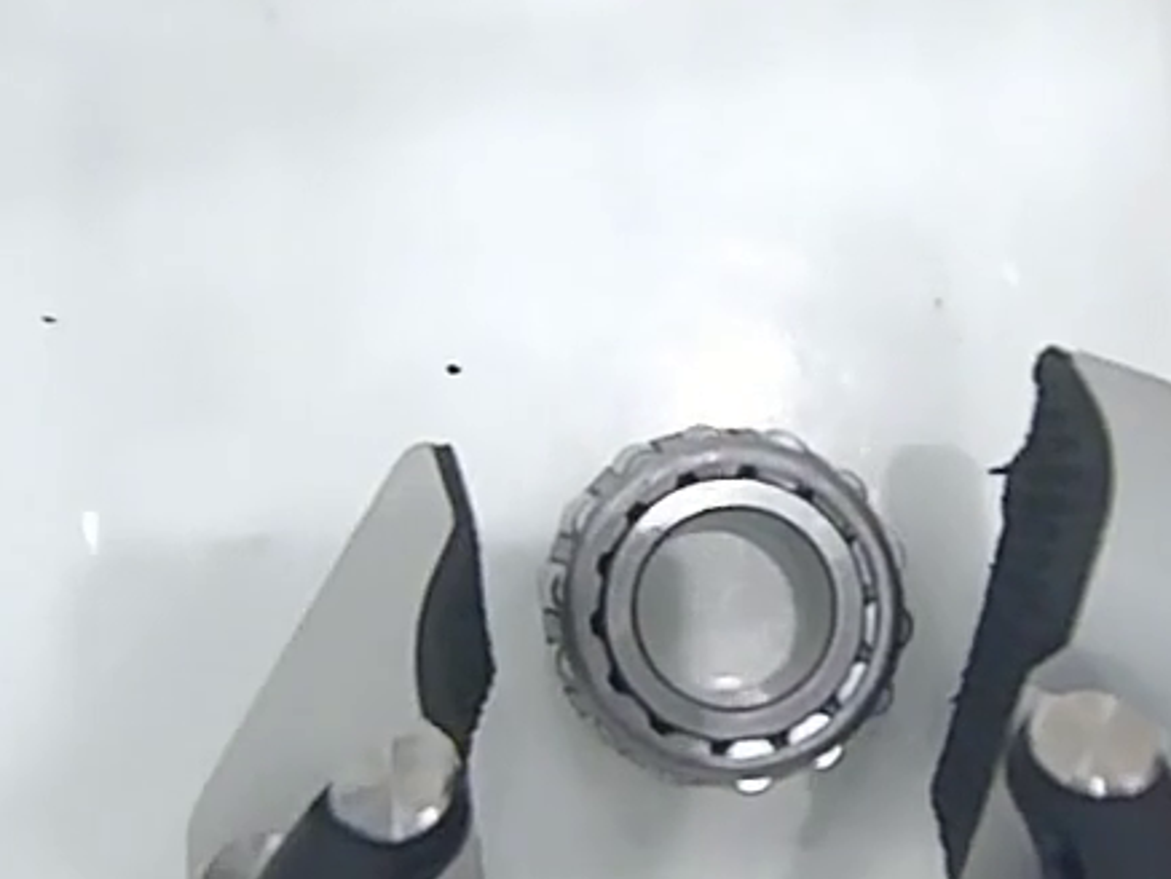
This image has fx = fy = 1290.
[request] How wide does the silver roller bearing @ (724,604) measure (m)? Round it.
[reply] Best guess: 0.03 metres.
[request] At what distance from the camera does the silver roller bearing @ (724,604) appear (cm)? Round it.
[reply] Somewhere near 13 centimetres.
